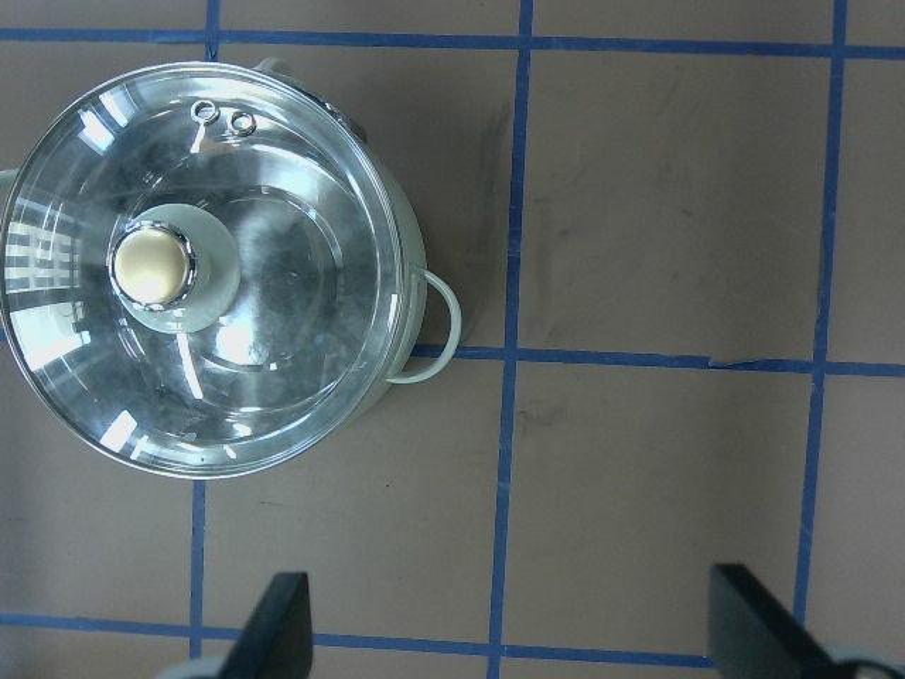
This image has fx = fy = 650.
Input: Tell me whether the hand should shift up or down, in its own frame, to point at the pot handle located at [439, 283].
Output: You'd move up.
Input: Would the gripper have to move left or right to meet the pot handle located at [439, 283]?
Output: Left, that's it.
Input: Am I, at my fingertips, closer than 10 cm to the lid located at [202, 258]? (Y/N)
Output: N
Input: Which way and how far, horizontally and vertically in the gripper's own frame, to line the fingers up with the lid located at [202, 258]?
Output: Go 14.2 cm to the left and 8.4 cm up.
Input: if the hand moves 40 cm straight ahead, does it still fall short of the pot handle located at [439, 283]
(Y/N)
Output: N
